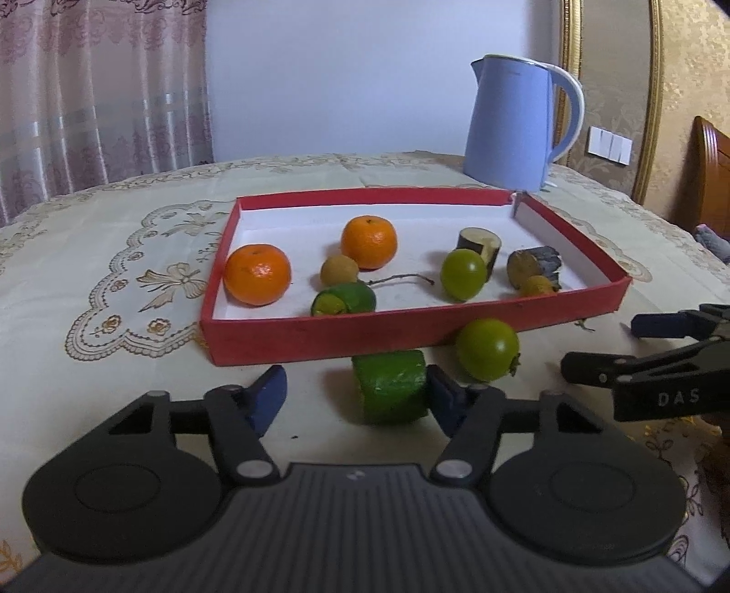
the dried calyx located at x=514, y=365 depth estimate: 16.2 centimetres
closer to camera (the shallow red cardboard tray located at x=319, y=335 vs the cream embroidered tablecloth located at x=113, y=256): the shallow red cardboard tray
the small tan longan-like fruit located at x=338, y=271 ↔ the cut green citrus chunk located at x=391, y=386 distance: 10.4 centimetres
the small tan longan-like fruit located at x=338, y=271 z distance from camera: 22.3 centimetres
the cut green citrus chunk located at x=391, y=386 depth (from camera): 13.7 centimetres
